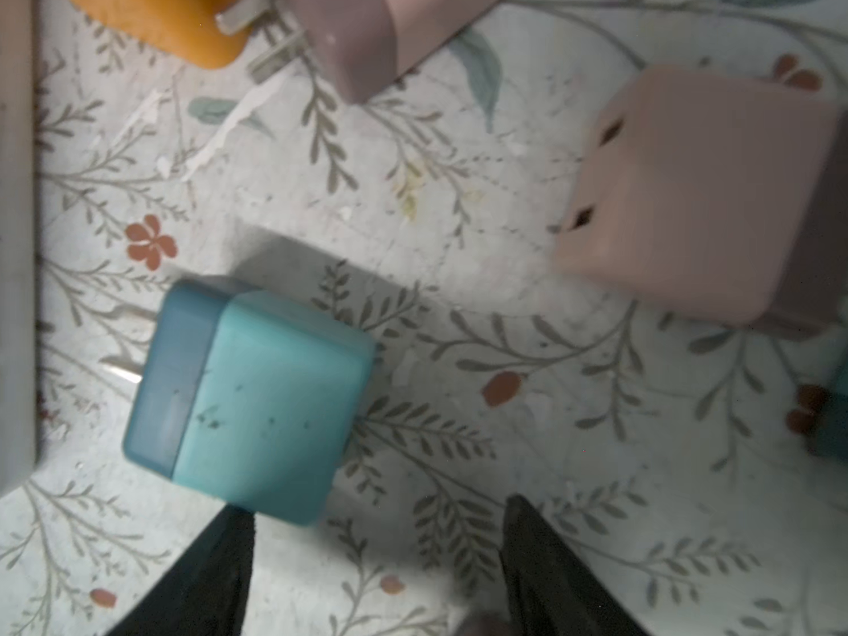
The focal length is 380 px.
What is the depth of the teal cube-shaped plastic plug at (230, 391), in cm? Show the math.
True size ~ 4.6 cm
Edges: (145, 362), (350, 433)
Apparent size = sqrt((350 - 145)**2 + (433 - 362)**2) = 217 px
Depth = focal length * true size / apparent size = 380 * 4.6 / 217 = 8.1 cm
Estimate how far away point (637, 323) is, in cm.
9.9
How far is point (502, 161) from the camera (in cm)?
9.8
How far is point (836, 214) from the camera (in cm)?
6.9
